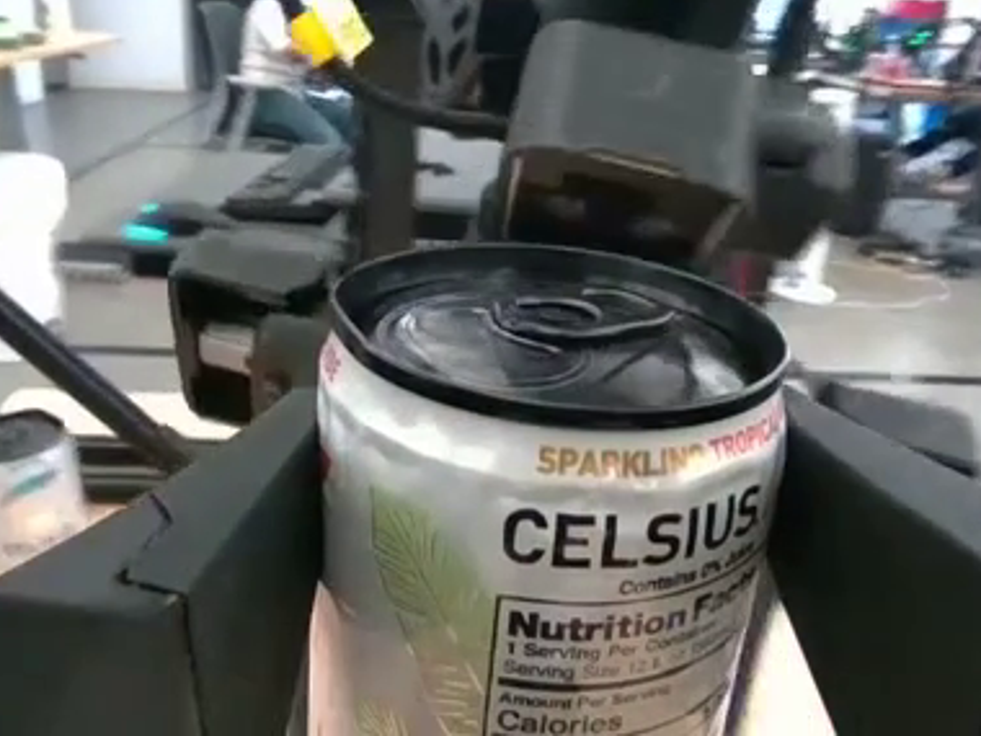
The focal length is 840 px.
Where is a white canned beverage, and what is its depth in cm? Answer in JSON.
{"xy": [556, 427], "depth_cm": 7.6}
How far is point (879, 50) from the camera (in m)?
4.81
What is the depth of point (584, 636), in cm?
8.0
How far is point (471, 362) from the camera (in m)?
0.09
